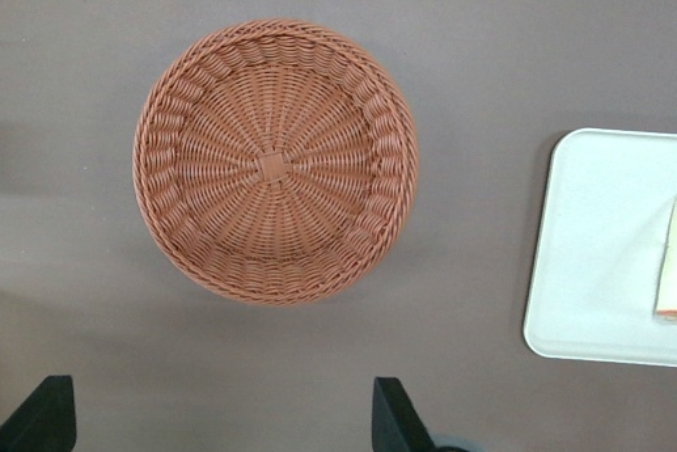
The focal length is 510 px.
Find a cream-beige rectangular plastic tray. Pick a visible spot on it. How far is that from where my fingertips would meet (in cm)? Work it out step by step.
Where the fingertips would meet: pixel (227, 384), depth ≈ 16.3 cm
Cream-beige rectangular plastic tray: pixel (616, 181), depth ≈ 56.0 cm
Forward = object depth - fingertip depth = 56.0 - 16.3 = 39.7 cm
Right of the fingertips ≈ 40.1 cm
Down from the fingertips ≈ -9.7 cm
Total distance = √(forward² + right² + down²) = √(39.7² + 40.1² + (-9.7)²) = 57.3 cm
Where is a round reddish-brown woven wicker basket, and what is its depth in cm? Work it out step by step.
Position in the image: (278, 163)
Opposite edges: (134, 162), (417, 162)
Size in the image = 417 - 134 = 283 px
Physical size ≈ 28.7 cm
Depth = focal length × physical size / size in the image = 510 × 28.7 / 283 = 51.7 cm
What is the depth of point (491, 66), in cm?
54.8
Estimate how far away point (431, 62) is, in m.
0.549
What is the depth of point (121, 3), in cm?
55.1
